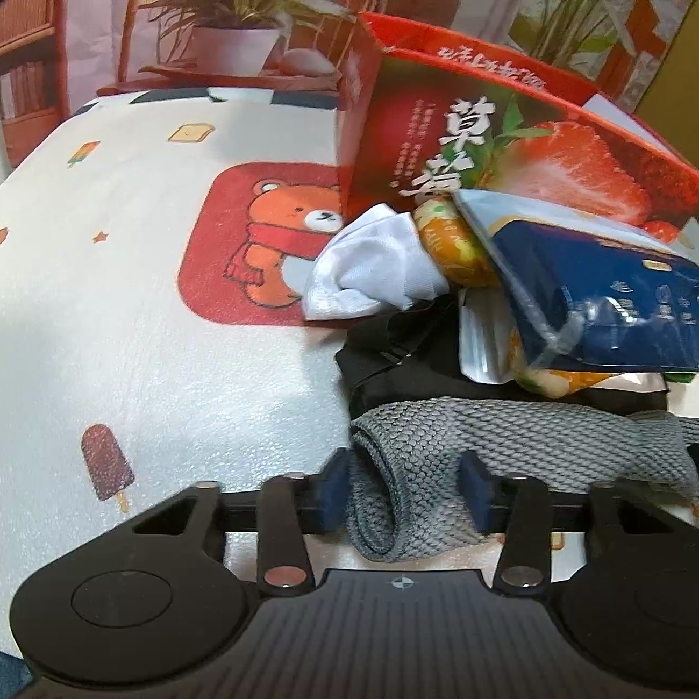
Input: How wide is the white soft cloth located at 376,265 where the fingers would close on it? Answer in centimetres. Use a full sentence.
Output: To grasp the white soft cloth located at 376,265, the gripper must open about 6.5 centimetres.
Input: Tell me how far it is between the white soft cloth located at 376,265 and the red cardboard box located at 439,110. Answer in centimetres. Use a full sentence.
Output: The vector from the white soft cloth located at 376,265 to the red cardboard box located at 439,110 has a length of 9.9 centimetres.
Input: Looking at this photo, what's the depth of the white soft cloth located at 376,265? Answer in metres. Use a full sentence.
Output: From the lens, the white soft cloth located at 376,265 is about 0.196 metres away.
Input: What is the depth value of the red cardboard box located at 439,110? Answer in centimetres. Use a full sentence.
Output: Measured from the camera, the red cardboard box located at 439,110 is 19.5 centimetres away.
